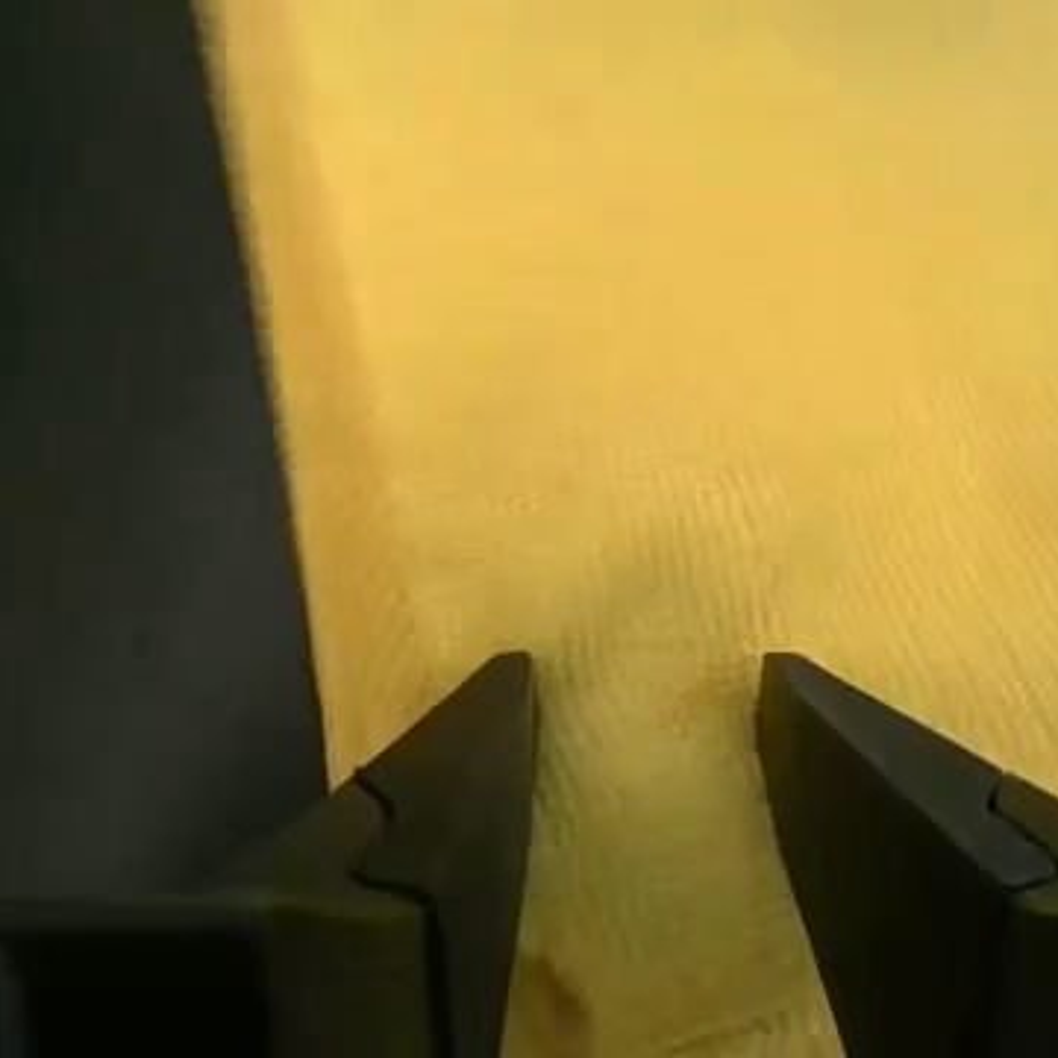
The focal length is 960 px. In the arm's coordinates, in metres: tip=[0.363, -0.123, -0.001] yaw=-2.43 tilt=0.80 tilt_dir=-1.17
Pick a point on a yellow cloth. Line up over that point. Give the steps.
Yellow cloth: at (806, 351)
Where the gripper would land: (651, 704)
Offset right in the picture ≈ 0.022 m
Offset up in the picture ≈ 0.048 m
Picture right, in the arm's axes = (cos(yaw), sin(yaw)) = (cos(-2.43), sin(-2.43)) = (-0.757, -0.653)
Picture up, in the arm's axes = (-sin(yaw), cos(yaw)) = (0.653, -0.757)
Move = offset right × picture right + offset up × picture up = 0.022 × (-0.757, -0.653) + 0.048 × (0.653, -0.757) = (0.015, -0.051) m
Target = tip + move = (0.363, -0.123) + (0.015, -0.051) = (0.378, -0.174) m
Distance to move = √(0.015² + (-0.051)²) = 0.053 m
Lined up to begin with (within 0.02 m)? 0.053 ≥ 0.02, so no
